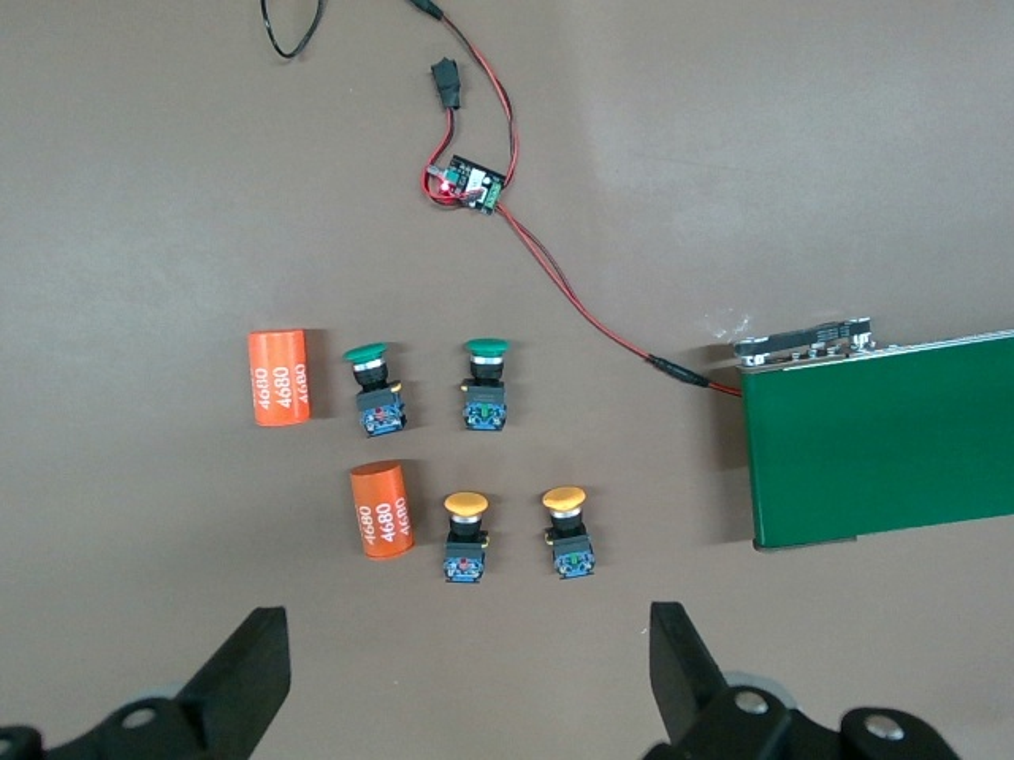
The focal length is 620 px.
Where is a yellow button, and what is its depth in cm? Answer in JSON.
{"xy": [466, 502], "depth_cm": 55.8}
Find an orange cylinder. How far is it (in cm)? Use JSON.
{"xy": [279, 387], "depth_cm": 52.1}
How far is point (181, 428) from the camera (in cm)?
57.0
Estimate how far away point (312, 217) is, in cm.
53.8
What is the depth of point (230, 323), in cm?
55.4
